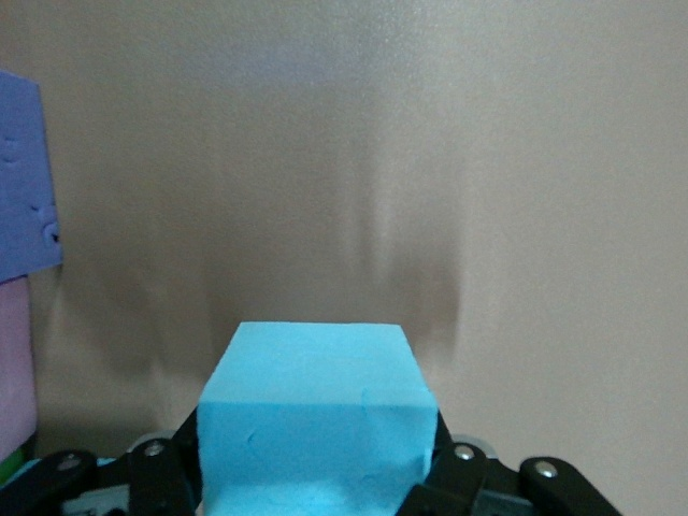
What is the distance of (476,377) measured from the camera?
170 mm

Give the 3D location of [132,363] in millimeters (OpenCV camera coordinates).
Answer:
(-83, 39, 159)

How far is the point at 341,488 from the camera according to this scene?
0.349 ft

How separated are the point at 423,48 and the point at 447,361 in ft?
0.385

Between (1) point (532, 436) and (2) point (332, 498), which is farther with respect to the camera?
(1) point (532, 436)

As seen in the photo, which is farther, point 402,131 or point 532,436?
point 532,436

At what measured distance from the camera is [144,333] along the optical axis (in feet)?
0.515

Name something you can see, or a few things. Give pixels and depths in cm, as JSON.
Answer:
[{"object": "purple block", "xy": [23, 182], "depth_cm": 13.0}]

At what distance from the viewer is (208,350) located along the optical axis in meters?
0.160

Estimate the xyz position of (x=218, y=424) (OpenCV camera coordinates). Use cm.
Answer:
(-3.2, 4.0, 10.2)

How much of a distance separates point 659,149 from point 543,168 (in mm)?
45

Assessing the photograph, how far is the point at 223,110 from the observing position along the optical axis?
0.143 metres

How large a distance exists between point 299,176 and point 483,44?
0.260 ft

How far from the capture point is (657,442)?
0.595ft

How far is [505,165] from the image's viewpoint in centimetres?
15.3

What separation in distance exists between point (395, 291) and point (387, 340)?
23 mm

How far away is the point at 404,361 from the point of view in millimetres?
128

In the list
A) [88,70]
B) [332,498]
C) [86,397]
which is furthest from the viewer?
[86,397]
